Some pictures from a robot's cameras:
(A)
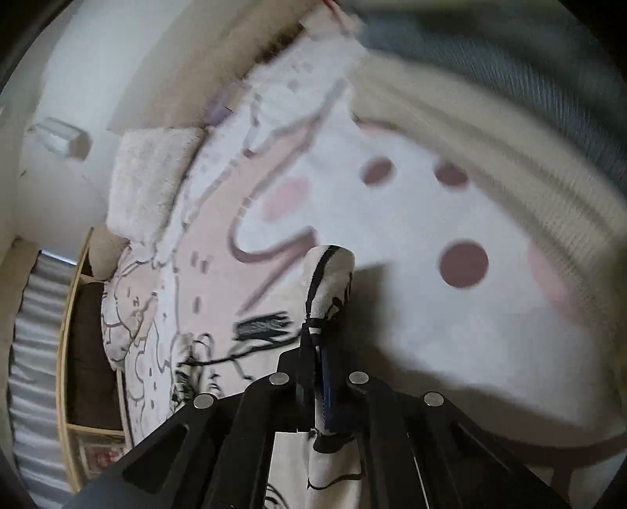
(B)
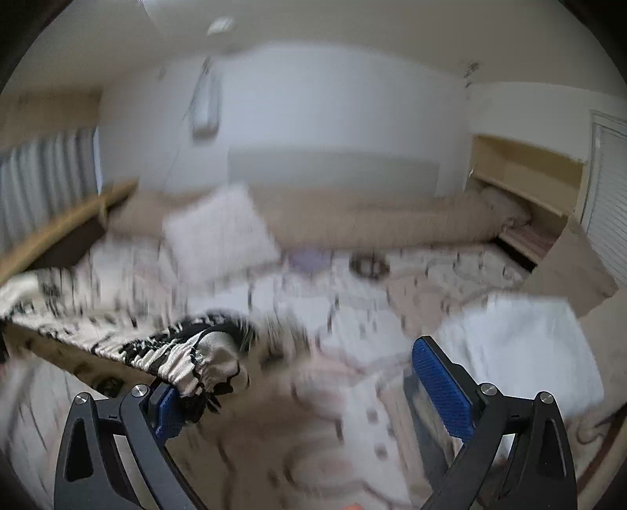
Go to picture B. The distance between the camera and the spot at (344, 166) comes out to 115.2 cm.
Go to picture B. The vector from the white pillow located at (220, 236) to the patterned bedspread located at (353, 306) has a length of 51.8 cm.
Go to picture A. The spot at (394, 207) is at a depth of 13.3 cm.
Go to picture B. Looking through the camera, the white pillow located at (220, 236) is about 80.9 cm away.
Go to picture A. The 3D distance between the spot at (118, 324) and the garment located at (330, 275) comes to 85.1 cm.
